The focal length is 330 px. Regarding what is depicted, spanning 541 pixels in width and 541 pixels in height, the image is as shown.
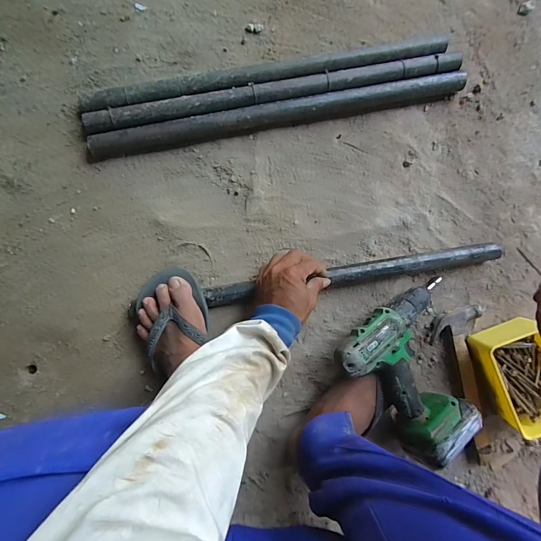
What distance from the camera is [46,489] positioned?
22.7cm

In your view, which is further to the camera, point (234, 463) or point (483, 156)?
point (483, 156)

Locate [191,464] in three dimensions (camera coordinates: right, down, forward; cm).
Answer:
(-6.3, 15.5, 26.2)

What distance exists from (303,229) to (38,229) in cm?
41.7

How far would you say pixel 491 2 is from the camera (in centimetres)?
55.1

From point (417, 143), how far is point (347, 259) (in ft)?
0.753

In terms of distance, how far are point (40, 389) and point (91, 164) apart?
0.367 metres

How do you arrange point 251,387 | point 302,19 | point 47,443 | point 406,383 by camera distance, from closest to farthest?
point 47,443
point 251,387
point 406,383
point 302,19

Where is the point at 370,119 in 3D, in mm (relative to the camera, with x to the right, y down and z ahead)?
(167, -252, 547)

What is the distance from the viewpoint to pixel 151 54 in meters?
0.517

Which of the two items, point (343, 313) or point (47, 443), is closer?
point (47, 443)

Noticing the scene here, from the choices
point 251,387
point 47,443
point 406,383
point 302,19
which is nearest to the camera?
point 47,443

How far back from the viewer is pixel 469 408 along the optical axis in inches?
19.42

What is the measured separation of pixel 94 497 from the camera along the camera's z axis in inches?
8.85

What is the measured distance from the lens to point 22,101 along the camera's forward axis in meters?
0.508

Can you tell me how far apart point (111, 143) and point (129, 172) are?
48 mm

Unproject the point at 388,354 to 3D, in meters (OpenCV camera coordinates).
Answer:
(0.174, 0.123, 0.485)

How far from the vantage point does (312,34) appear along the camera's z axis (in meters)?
0.540

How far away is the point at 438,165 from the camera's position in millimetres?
557

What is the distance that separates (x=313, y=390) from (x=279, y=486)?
0.542ft

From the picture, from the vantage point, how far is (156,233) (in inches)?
20.58

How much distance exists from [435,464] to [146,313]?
460 millimetres

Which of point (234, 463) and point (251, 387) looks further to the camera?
point (251, 387)
